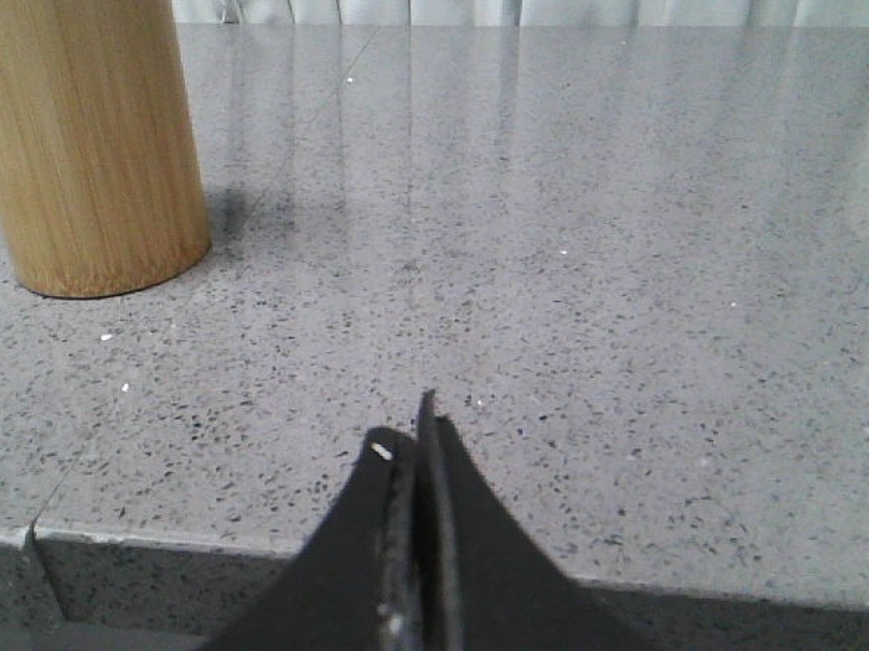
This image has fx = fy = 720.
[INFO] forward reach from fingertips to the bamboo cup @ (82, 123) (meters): 0.157
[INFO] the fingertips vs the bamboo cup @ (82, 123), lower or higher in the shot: lower
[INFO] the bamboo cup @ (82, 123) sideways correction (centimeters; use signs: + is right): -11.4
